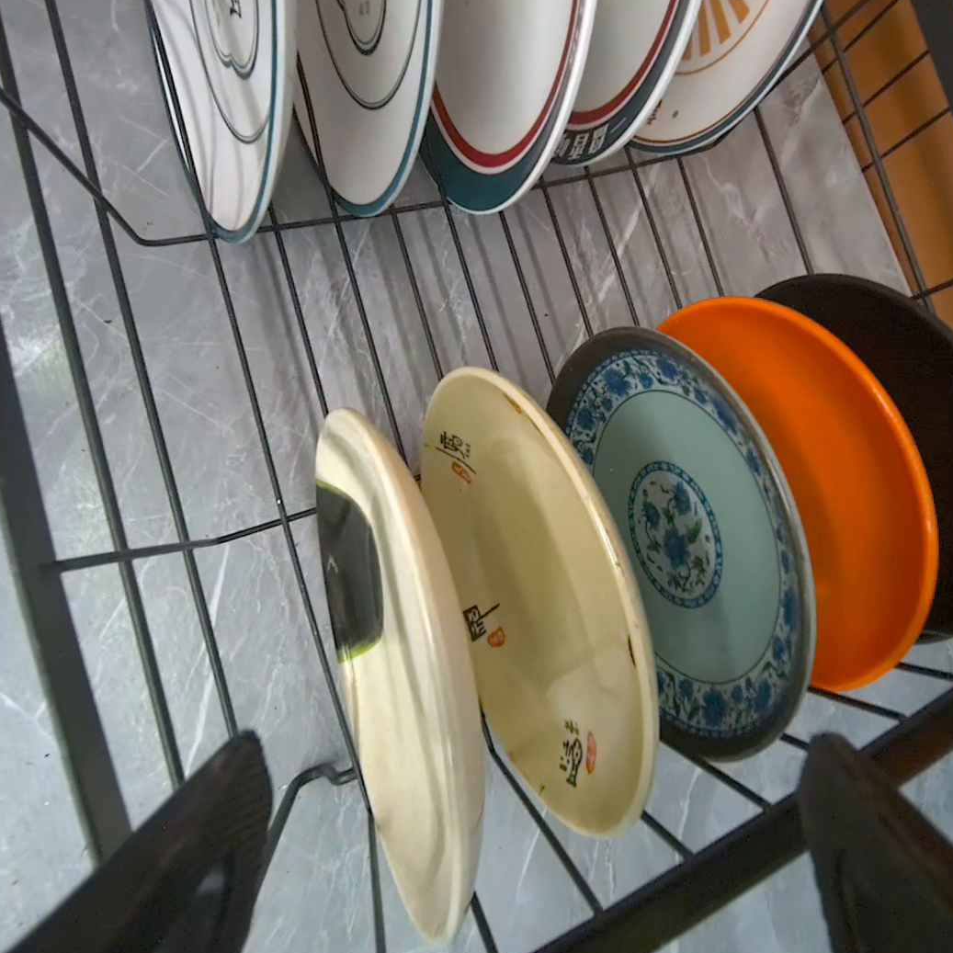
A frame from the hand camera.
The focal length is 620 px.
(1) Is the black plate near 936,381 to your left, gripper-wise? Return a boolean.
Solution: false
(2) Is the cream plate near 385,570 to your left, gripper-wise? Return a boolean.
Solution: true
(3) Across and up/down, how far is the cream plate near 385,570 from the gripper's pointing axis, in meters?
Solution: Left by 0.042 m, down by 0.025 m.
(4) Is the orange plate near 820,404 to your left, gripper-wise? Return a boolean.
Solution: false
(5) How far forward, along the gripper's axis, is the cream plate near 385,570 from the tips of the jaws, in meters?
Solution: Approx. 0.073 m.
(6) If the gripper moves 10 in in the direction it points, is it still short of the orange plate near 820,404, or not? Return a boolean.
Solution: false
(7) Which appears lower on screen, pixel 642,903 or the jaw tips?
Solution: Pixel 642,903.
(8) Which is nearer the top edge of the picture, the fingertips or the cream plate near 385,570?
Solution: The cream plate near 385,570.
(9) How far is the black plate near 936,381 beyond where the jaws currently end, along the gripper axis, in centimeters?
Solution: Approximately 13.6 cm.
